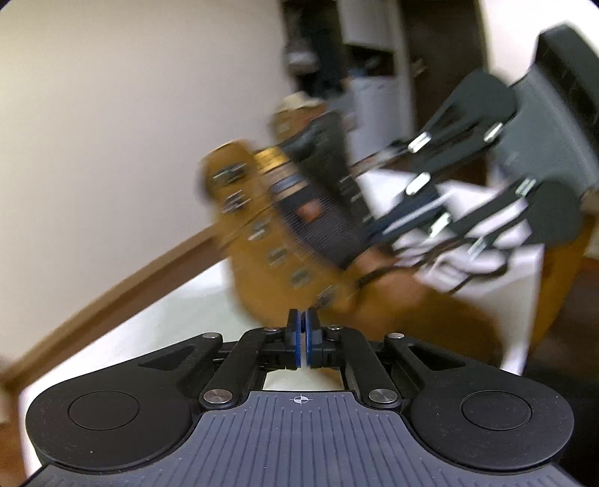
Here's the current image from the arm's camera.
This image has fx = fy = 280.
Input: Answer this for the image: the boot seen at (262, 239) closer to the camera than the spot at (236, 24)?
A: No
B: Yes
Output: B
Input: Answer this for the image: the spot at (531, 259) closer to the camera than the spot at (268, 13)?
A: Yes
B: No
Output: A
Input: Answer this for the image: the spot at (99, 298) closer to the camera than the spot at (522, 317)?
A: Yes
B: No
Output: B
